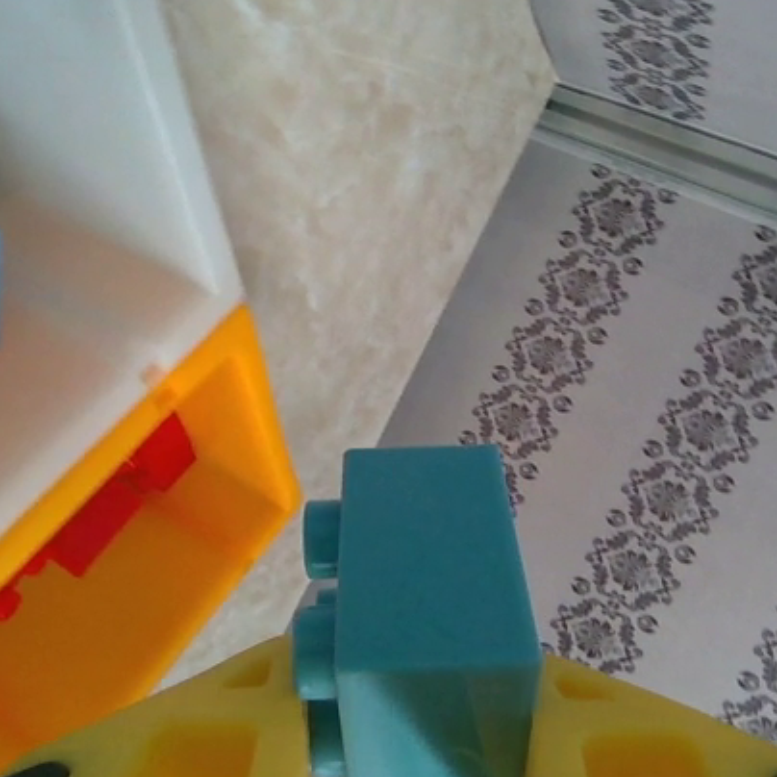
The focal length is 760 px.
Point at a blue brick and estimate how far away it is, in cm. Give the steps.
Pixel: (427, 633)
Edge pixels: (294, 642), (537, 637)
Span in pixels = √((537 − 294)² + (642 − 637)²) = 243 px
True span ≈ 2.4 cm
Depth = focal length × true span / span in pixels = 760 × 2.4 / 243 = 7.5 cm
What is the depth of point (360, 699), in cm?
7.2
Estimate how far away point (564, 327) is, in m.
0.601
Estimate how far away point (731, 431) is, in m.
0.555
